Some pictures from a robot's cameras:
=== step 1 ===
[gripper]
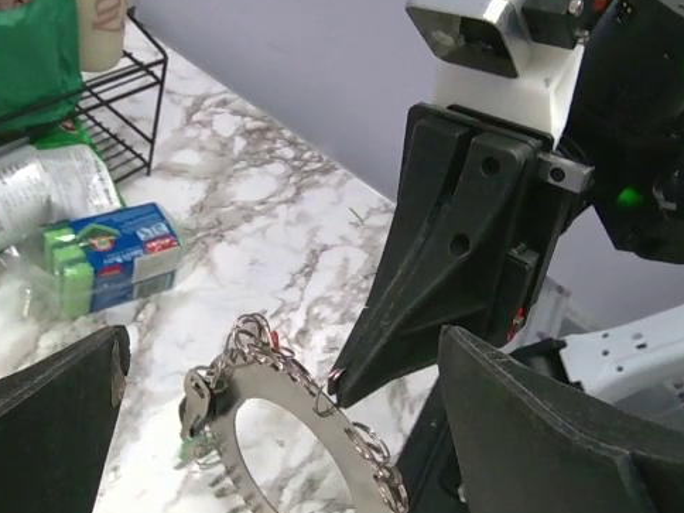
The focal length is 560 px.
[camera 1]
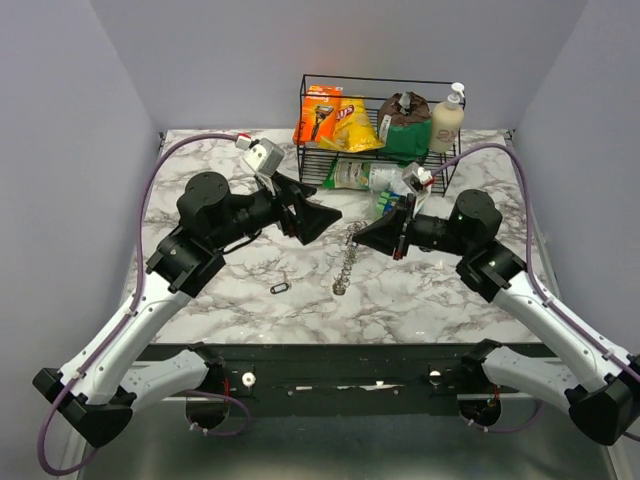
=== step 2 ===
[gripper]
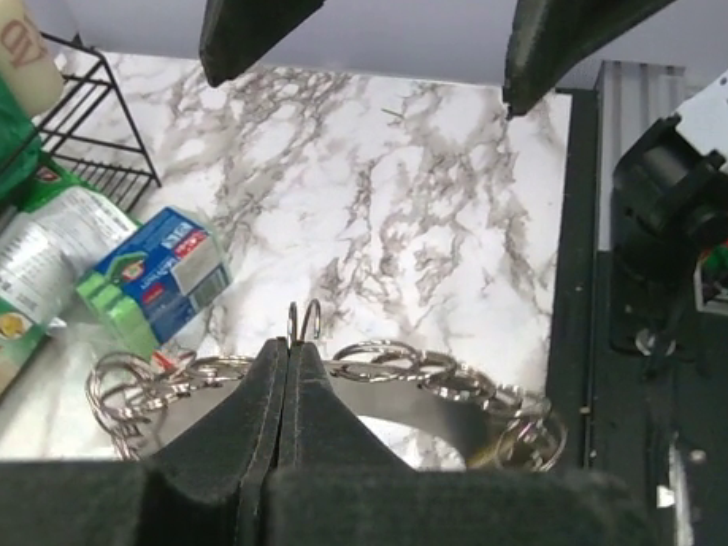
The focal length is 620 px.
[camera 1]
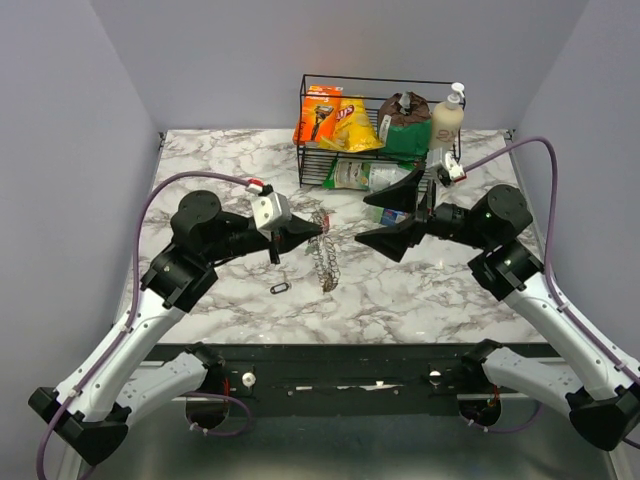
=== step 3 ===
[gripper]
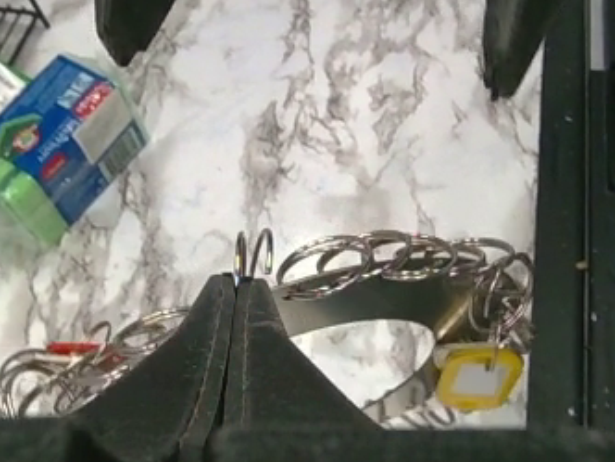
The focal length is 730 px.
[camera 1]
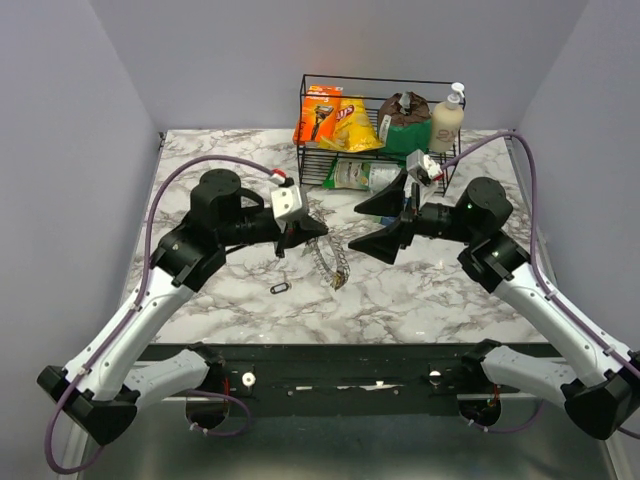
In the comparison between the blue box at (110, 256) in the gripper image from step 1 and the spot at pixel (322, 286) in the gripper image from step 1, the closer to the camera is the blue box at (110, 256) in the gripper image from step 1.
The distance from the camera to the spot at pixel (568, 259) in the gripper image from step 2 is 61.0 cm.
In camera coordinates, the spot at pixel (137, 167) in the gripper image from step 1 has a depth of 67.5 cm.
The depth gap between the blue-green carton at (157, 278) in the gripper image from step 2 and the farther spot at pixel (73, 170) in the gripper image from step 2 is 18.2 cm.
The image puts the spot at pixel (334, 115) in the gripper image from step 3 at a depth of 57.6 cm.
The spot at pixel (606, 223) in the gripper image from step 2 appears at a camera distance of 63.3 cm.
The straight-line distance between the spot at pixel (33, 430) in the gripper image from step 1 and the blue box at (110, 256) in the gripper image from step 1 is 44.1 cm.
